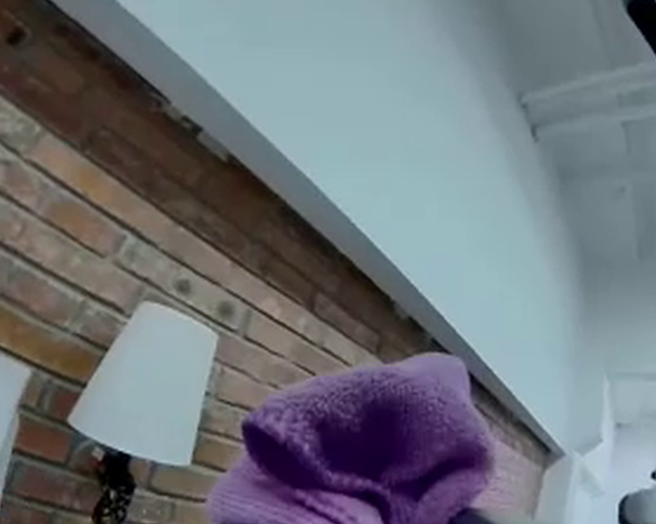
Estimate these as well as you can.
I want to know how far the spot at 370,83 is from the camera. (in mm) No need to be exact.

749 millimetres.

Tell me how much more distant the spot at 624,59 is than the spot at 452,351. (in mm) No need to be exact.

347 millimetres.

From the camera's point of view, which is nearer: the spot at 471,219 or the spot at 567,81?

The spot at 471,219.

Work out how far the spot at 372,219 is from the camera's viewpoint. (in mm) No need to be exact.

702 millimetres.

